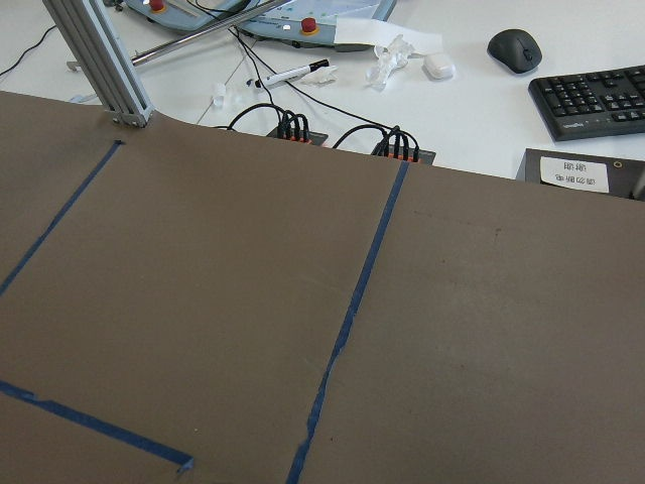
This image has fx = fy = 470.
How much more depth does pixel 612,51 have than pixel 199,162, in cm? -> 21 cm
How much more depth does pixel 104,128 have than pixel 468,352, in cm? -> 24 cm
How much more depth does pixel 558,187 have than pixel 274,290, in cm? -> 9 cm
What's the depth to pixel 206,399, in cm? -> 44 cm
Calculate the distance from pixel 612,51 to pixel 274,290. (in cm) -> 77 cm
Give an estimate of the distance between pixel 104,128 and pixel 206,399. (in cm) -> 45 cm
